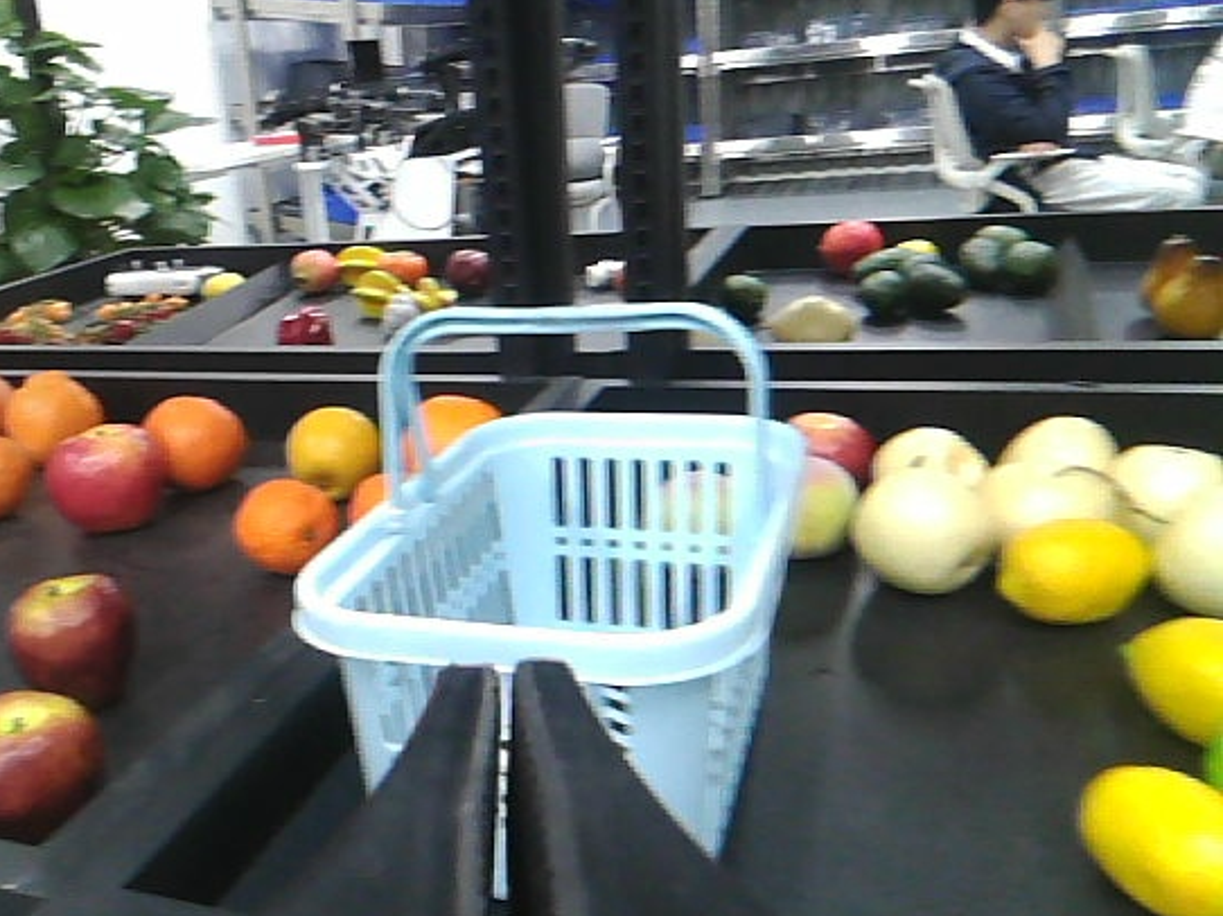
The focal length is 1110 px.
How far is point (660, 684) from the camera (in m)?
0.402
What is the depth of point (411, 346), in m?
0.525
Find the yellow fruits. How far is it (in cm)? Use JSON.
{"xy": [1066, 567], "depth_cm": 66.4}
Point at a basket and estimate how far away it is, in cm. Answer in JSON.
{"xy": [547, 547], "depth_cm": 69.0}
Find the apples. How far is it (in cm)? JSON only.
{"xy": [68, 632], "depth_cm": 66.1}
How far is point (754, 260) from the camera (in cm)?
173.1
